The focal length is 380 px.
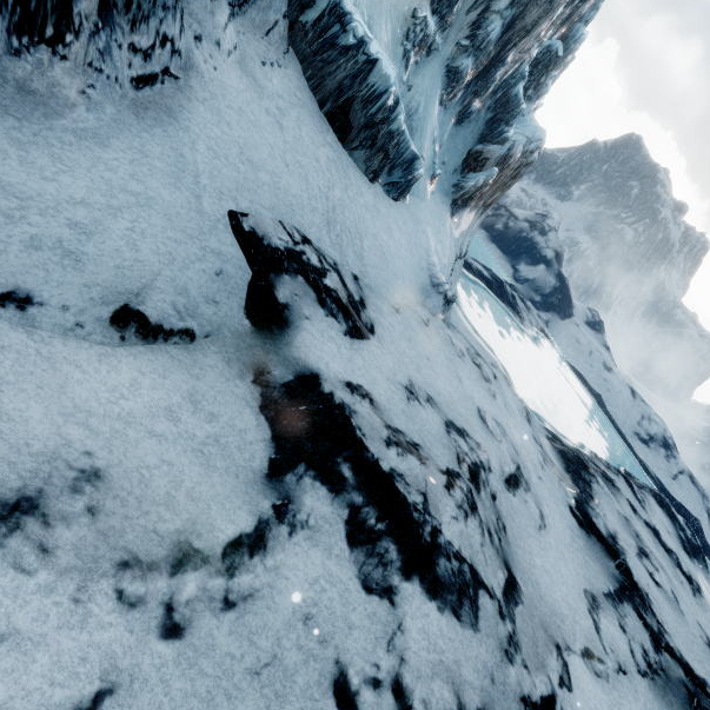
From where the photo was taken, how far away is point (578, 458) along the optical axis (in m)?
11.6

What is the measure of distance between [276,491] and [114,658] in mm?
1418

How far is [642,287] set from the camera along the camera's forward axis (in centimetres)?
7655

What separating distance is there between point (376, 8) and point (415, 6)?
1596mm

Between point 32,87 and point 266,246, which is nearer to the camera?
point 32,87

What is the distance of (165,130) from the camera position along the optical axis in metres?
3.97

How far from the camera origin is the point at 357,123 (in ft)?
23.4

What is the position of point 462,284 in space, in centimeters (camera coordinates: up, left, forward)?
(349, -530, 1855)

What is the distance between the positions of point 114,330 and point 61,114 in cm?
201

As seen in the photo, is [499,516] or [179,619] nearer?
[179,619]

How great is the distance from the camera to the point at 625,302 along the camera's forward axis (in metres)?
77.2

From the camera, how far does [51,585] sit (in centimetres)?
198

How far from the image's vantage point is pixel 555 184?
258 feet

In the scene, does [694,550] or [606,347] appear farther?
[606,347]

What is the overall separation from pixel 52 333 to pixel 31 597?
1.74 m

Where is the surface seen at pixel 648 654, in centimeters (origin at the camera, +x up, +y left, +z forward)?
(-541, -530, 684)

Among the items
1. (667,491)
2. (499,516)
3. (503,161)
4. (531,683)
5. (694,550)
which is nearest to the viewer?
(531,683)

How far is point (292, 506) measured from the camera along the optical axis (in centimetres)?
321

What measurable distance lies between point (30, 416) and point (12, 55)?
9.78 feet

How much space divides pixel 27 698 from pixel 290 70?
7897mm

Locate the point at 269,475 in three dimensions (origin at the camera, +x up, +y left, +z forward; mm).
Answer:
(-1040, 743, 3277)

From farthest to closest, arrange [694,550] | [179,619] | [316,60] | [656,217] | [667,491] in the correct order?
[656,217]
[667,491]
[694,550]
[316,60]
[179,619]

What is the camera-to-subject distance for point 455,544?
4189 millimetres
